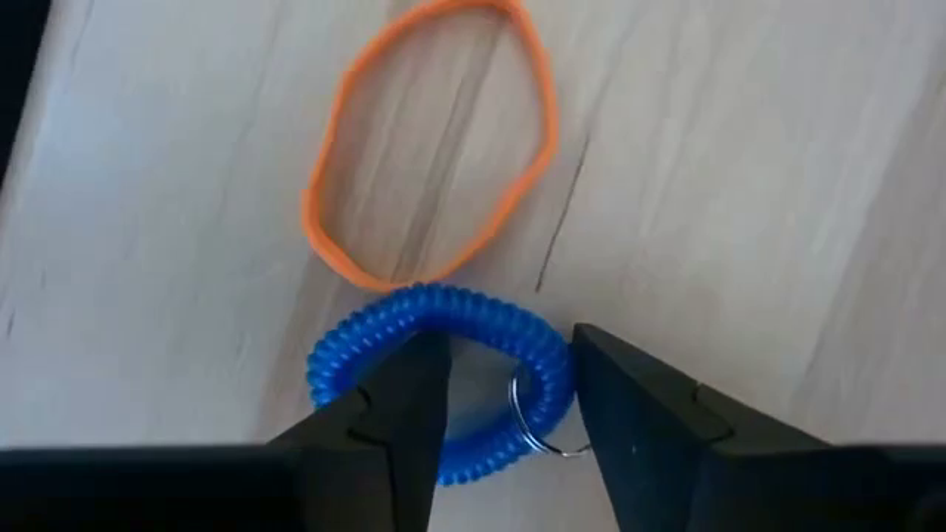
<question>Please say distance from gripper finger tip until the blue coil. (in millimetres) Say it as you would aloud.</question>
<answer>Twenty-nine millimetres</answer>
